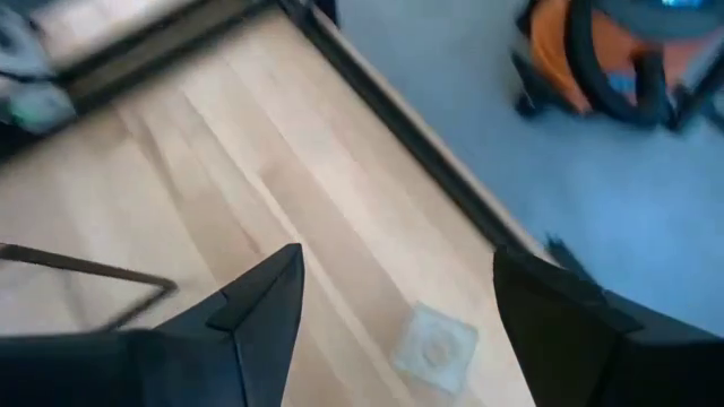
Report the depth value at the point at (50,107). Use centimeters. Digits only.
41.6

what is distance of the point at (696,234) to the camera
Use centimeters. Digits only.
118.6

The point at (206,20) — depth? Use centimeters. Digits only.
46.8

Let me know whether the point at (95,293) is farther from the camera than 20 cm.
yes

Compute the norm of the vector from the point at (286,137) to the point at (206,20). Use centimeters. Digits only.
20.2

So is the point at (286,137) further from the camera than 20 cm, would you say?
yes

